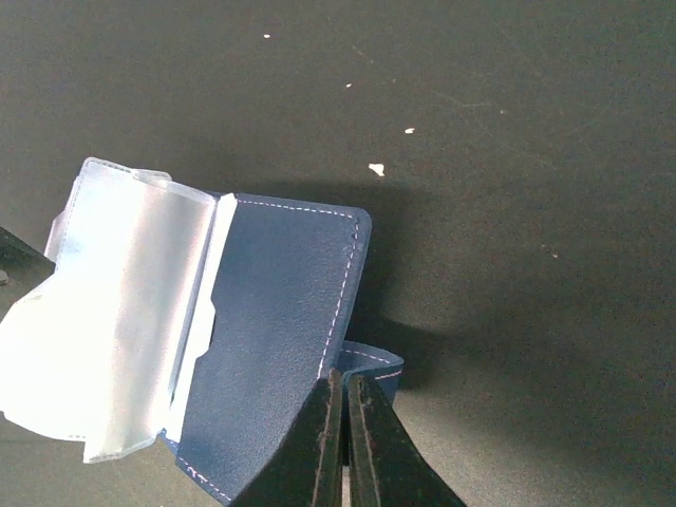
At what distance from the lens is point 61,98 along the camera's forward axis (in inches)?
8.46

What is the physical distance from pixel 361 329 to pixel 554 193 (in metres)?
0.079

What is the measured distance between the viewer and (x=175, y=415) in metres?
0.149

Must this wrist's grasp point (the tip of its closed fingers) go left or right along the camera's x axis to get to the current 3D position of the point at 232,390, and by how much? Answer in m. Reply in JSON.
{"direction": "left", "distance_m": 0.036}

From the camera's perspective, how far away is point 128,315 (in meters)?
0.137

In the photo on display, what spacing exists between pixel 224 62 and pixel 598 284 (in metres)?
0.171

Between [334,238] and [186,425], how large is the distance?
8.7 cm

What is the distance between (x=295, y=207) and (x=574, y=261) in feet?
0.297

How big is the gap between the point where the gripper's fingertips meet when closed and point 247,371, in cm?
5.0

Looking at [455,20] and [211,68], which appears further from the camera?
[211,68]

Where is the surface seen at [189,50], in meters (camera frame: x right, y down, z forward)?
(-0.067, -0.095, 0.190)

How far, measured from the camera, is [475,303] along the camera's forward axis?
0.138 m

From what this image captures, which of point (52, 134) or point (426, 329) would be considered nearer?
point (426, 329)

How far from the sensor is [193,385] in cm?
14.6

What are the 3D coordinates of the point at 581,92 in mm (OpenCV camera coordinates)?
(82, -53, 135)

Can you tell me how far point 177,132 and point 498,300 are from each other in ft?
0.499

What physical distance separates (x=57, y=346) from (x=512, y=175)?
0.160 m

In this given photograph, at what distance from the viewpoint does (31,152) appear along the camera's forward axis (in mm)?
218

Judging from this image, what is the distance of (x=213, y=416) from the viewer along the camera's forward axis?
0.458ft

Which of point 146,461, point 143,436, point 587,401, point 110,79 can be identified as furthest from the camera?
point 110,79

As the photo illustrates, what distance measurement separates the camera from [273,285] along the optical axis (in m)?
0.135

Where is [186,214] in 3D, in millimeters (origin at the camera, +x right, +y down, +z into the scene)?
(-53, -14, 147)

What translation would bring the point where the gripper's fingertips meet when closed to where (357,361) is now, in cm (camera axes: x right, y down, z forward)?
(0.5, 0.0, 3.4)

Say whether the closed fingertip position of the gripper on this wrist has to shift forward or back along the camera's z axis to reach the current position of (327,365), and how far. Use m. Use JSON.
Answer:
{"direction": "forward", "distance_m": 0.025}

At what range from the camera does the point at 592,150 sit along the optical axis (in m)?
0.132

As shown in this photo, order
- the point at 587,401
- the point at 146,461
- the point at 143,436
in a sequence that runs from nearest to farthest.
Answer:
the point at 587,401 → the point at 143,436 → the point at 146,461
